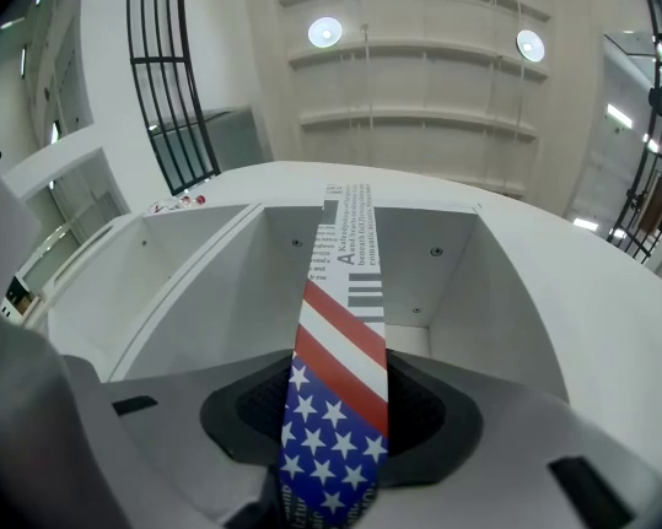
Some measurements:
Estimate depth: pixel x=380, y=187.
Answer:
about 951 millimetres
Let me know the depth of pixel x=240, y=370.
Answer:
about 65 millimetres
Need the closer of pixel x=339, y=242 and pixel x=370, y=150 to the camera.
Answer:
pixel x=339, y=242
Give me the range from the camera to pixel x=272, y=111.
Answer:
about 2790 millimetres
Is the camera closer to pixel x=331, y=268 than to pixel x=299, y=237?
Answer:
yes
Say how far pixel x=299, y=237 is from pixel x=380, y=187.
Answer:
about 860 millimetres
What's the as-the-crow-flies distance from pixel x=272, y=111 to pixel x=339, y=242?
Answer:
about 4066 millimetres
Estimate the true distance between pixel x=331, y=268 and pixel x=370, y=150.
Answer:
about 4456 millimetres
